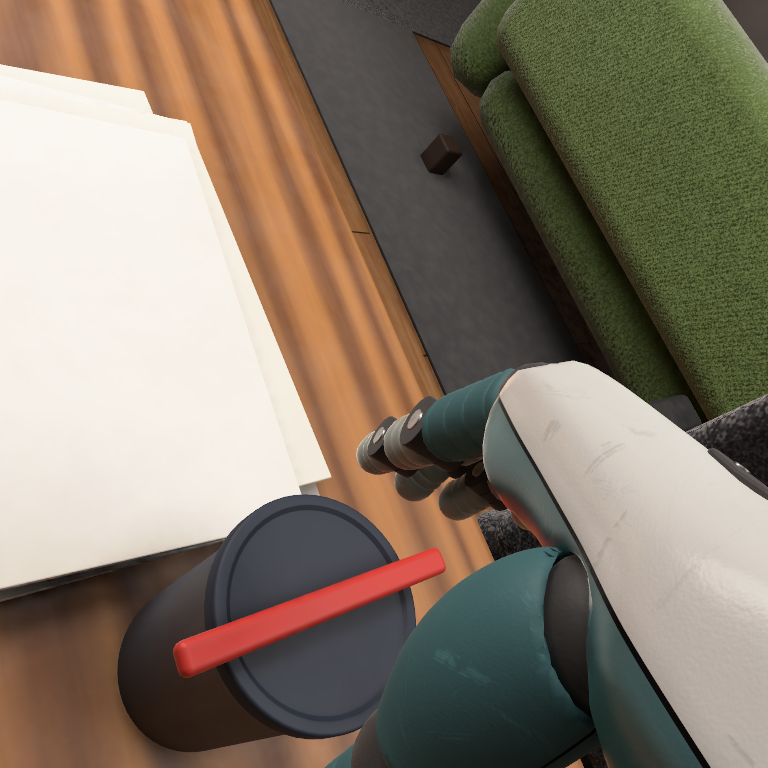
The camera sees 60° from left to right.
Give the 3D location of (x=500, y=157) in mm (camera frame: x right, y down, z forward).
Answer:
(369, -718, 2118)

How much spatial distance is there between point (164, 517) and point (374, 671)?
0.483 ft

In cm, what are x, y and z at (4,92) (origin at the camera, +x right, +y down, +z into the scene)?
(-24.2, -18.6, 42.6)

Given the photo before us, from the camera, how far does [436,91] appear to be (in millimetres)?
2621

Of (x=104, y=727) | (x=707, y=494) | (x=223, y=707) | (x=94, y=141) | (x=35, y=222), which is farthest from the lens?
(x=94, y=141)

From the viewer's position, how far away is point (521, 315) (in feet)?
7.232

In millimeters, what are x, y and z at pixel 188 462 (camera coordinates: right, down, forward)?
(-110, 44, 377)

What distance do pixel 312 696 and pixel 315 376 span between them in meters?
0.282

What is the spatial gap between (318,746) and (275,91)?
0.561 m

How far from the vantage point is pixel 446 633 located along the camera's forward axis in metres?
0.100

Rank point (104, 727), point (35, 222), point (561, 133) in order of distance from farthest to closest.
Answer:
1. point (561, 133)
2. point (35, 222)
3. point (104, 727)

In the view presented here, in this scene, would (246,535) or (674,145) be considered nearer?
(246,535)

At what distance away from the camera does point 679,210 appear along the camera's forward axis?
1570 mm

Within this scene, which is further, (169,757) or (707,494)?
(169,757)

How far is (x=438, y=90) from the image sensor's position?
2.636m

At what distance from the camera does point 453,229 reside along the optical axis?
220.5 cm

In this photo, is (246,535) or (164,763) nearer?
(246,535)

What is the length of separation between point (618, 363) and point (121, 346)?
1672 millimetres

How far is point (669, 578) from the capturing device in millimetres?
79

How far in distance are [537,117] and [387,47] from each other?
95.8 cm

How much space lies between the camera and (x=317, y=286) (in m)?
0.551

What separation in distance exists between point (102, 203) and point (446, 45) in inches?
112.61

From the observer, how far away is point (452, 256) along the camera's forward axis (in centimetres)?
212.3
